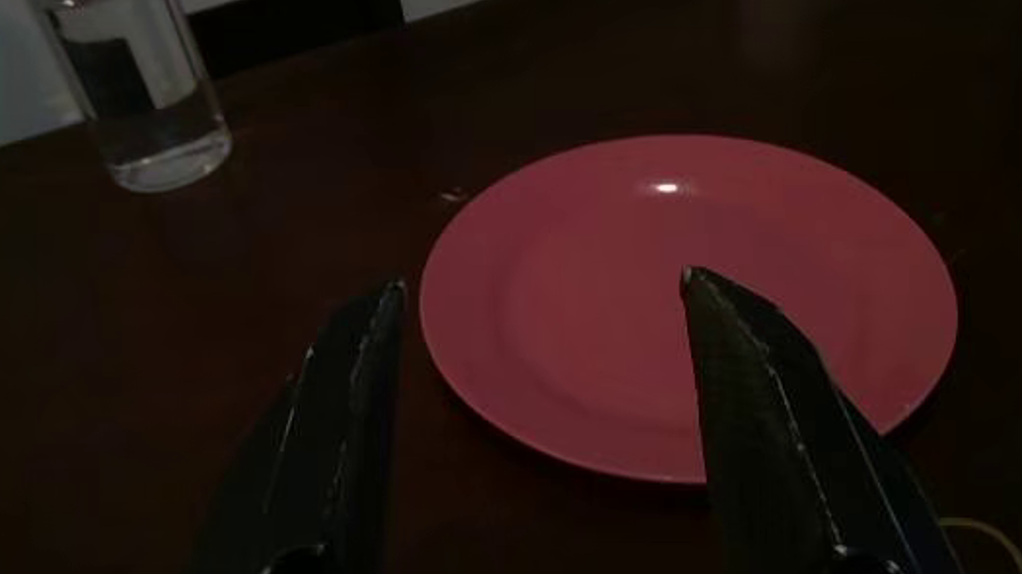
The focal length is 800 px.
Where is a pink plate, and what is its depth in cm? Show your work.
Position in the image: (553, 318)
Edges: (441, 370), (925, 236)
Apparent size = √((925 - 441)² + (370 - 236)²) = 502 px
True size ≈ 20.2 cm
Distance from the camera = focal length · true size / apparent size = 800 · 20.2 / 502 = 32.2 cm
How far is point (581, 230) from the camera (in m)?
0.376
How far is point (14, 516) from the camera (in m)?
0.295
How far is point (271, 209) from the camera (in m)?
0.446
